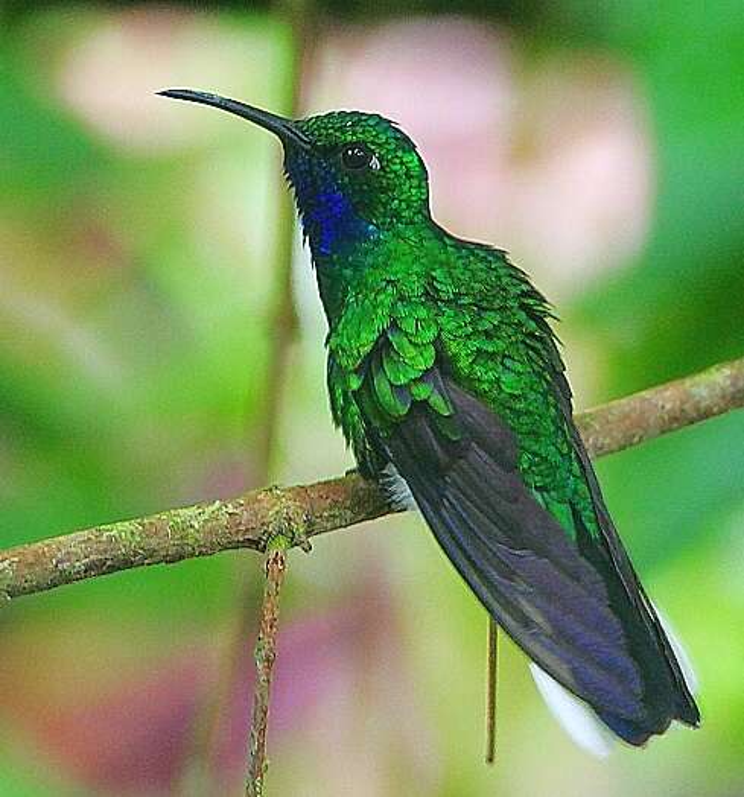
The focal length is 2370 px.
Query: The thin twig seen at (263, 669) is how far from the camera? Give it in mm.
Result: 363
